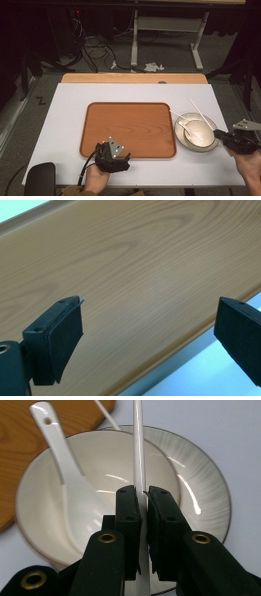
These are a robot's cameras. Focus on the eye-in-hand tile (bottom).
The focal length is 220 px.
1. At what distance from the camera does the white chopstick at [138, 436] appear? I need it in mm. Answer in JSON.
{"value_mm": 128}
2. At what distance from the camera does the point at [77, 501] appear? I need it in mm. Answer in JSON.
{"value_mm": 178}
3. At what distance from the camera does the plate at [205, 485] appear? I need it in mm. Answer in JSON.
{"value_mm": 213}
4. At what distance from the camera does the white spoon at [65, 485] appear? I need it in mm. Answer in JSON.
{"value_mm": 174}
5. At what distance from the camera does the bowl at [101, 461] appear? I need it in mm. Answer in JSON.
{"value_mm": 187}
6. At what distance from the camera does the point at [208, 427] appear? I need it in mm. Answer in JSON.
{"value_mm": 289}
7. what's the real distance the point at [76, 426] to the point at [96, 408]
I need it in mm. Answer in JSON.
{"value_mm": 44}
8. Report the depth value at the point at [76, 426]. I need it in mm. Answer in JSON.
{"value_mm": 286}
